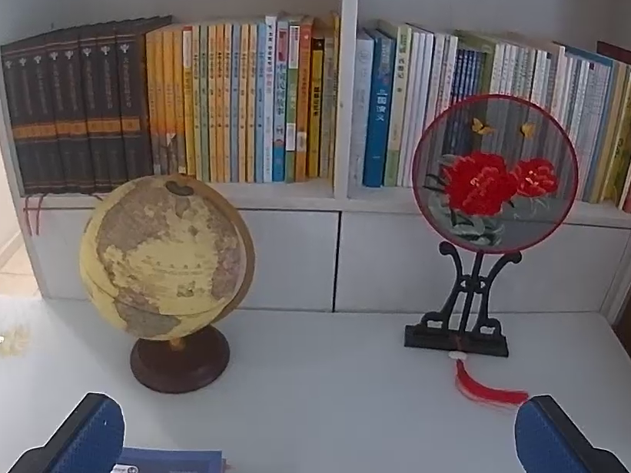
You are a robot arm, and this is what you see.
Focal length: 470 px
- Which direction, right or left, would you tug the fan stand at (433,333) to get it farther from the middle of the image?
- right
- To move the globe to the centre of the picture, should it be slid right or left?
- right
